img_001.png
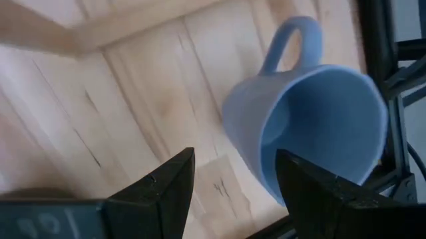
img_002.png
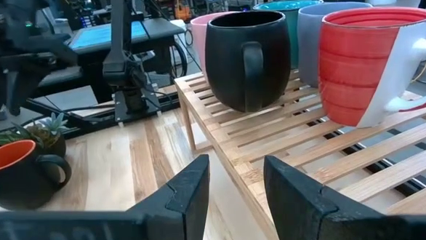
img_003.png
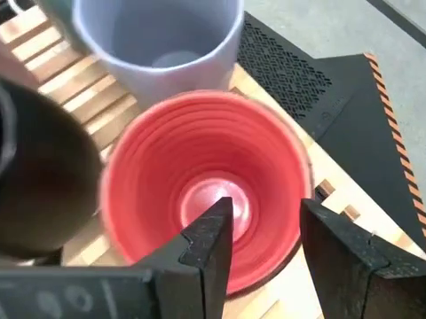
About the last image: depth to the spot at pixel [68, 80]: 27 cm.
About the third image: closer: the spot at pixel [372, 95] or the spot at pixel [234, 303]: The spot at pixel [234, 303].
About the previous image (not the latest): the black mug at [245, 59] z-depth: 24 cm.
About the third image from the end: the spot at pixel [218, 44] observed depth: 20 cm.
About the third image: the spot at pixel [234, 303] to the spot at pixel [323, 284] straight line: 14 cm.
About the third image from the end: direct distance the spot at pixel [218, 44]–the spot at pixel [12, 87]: 17 cm.
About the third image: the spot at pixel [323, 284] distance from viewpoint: 8 cm.
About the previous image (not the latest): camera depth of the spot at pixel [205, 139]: 56 cm.
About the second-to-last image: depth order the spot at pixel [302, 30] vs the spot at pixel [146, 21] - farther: The spot at pixel [146, 21].
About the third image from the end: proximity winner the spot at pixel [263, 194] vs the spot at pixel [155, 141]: The spot at pixel [155, 141].
